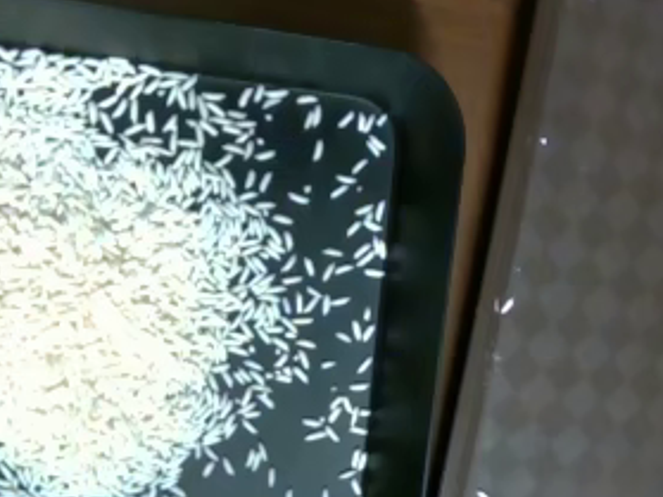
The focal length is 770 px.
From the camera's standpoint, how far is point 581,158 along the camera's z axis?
26.4 centimetres

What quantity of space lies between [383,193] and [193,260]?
2.52 inches

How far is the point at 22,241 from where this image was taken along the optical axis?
23.7 centimetres

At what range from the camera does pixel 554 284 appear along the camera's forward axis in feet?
0.875

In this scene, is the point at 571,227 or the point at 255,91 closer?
the point at 255,91

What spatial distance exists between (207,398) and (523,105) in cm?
14.2

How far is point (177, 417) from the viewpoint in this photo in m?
0.249

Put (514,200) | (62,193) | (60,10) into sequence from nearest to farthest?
(60,10)
(62,193)
(514,200)

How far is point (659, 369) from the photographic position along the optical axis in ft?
0.908

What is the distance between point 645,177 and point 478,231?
65 mm

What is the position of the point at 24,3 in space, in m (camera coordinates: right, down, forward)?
(-0.078, -0.062, 0.210)

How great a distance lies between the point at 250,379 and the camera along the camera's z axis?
0.827 ft

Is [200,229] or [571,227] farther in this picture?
[571,227]

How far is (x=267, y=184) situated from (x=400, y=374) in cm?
7.6

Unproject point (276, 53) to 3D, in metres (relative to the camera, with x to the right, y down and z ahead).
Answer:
(-0.015, -0.056, 0.229)

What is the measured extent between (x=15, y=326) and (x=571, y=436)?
190 mm

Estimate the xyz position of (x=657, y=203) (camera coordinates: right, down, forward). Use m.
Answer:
(0.118, -0.016, 0.270)

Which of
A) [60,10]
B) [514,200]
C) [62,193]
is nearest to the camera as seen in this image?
[60,10]

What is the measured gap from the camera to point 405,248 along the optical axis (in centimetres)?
25.3

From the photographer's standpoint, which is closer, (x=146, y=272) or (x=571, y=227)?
(x=146, y=272)

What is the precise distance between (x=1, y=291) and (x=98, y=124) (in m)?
0.057

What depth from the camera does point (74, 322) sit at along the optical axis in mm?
241

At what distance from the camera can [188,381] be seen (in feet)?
0.816
